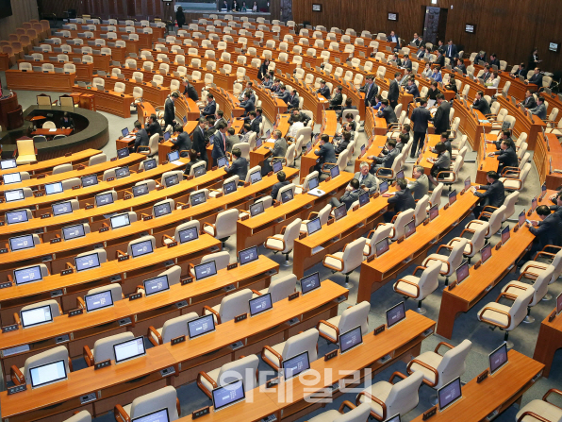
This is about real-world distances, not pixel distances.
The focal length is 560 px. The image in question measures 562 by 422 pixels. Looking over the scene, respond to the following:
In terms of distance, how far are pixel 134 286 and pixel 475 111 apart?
34.1 feet

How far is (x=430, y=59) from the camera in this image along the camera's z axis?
825 inches

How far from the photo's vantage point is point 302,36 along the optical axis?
26296 millimetres

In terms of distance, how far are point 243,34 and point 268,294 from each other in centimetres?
2124

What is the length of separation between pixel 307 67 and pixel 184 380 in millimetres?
16931

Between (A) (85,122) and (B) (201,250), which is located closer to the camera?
(B) (201,250)

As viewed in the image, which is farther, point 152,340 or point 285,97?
point 285,97

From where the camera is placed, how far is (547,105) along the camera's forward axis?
16.3 metres

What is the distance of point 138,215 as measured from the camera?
1107cm

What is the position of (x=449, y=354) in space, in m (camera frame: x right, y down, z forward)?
(1.86, 1.58, 6.13)

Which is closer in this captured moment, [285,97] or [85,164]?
[85,164]

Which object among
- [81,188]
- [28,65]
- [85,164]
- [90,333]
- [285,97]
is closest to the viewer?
[90,333]

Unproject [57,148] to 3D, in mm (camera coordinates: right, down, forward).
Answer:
(-6104, -1704, 15488)

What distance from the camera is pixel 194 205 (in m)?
10.7

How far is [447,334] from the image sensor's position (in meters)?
7.81

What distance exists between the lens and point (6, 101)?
54.2ft

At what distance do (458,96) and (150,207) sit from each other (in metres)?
10.3

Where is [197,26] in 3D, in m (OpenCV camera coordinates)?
(-4.15, -9.15, 27.97)

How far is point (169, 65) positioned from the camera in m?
22.2

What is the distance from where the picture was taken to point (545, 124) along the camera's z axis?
14315 mm

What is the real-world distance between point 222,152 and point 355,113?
463 cm

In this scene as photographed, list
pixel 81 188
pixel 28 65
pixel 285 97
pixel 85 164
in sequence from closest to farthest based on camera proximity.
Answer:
pixel 81 188 → pixel 85 164 → pixel 285 97 → pixel 28 65

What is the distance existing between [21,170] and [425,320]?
9.95 meters
